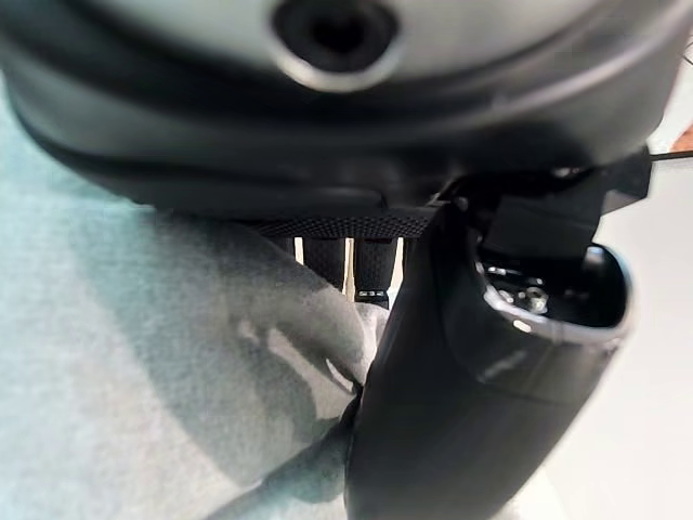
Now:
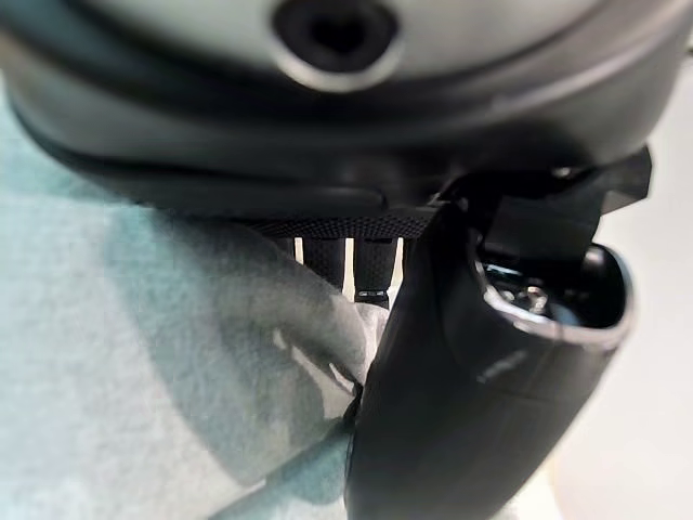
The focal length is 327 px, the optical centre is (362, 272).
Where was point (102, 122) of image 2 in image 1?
on the gripper
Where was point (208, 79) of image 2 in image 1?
on the gripper
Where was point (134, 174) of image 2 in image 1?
on the gripper
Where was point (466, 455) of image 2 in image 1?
on the gripper
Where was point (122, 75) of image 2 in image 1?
on the gripper
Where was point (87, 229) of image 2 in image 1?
moved
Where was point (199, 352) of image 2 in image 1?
moved
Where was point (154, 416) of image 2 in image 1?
moved
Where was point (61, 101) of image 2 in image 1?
on the gripper
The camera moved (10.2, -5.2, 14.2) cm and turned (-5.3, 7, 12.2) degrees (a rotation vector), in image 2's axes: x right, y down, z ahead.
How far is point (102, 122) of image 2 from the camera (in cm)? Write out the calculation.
Match in image 1: it moves with the camera, so can't triangulate
Depth ~ 5.0 cm
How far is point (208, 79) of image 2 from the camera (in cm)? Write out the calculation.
Match in image 1: it moves with the camera, so can't triangulate
Depth ~ 4.4 cm
